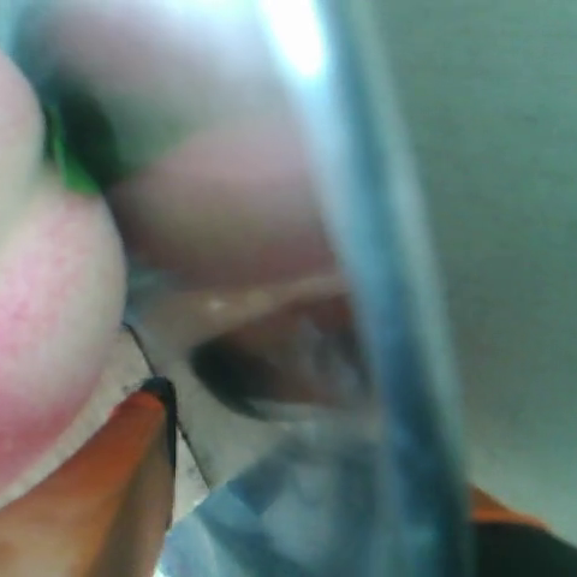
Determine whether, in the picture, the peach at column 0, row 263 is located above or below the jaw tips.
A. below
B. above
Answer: B
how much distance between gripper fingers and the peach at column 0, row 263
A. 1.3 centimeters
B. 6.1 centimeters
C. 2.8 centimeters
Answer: B
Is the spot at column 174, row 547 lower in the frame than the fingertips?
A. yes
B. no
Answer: A
